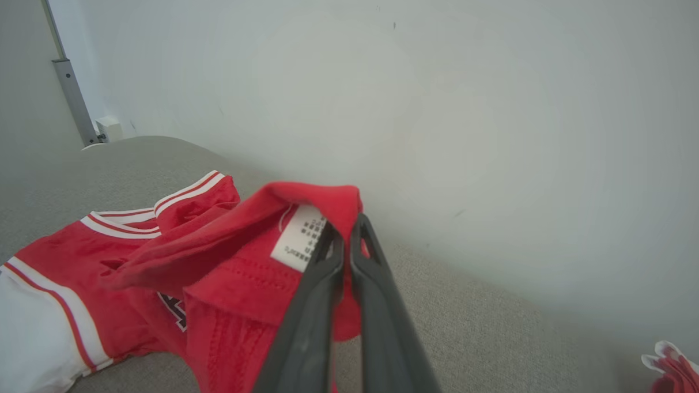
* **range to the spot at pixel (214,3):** 465 millimetres.
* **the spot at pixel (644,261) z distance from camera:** 351 millimetres.
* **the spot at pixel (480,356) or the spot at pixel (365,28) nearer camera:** The spot at pixel (480,356).
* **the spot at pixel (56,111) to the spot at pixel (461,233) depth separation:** 337 millimetres.
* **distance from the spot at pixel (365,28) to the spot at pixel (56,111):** 967 millimetres.
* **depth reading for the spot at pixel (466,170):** 406 millimetres.
